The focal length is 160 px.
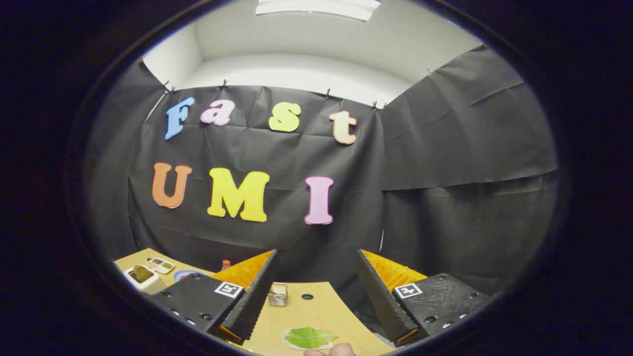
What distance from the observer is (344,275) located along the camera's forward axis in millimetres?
853

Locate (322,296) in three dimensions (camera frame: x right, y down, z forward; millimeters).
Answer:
(7, 626, 550)

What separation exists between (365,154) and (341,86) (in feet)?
2.406

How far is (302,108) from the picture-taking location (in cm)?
96.3

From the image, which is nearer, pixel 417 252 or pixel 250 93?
pixel 417 252

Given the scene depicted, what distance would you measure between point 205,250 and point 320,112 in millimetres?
1265

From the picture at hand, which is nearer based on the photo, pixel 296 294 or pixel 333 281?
pixel 296 294

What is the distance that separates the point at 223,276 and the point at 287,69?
151.2cm

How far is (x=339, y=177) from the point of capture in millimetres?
930

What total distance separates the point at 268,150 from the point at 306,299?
3.026 feet

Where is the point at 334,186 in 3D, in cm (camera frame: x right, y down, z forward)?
(7.7, 3.9, 92.3)

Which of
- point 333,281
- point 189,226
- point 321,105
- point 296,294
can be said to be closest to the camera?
point 296,294

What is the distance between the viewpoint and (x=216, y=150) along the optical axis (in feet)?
2.555

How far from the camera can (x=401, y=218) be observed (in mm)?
772

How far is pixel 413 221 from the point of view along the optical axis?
69.0 cm

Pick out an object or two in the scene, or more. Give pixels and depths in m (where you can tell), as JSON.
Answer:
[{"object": "white toaster", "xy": [142, 278]}, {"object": "red-capped bottle", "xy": [226, 264], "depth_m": 0.447}, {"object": "blue plate", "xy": [183, 272]}, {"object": "small white tray", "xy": [288, 341]}, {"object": "green leaf", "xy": [310, 337]}, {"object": "wooden table", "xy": [316, 309]}]

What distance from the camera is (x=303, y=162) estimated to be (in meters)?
0.920

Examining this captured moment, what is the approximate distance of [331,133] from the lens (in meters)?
0.981
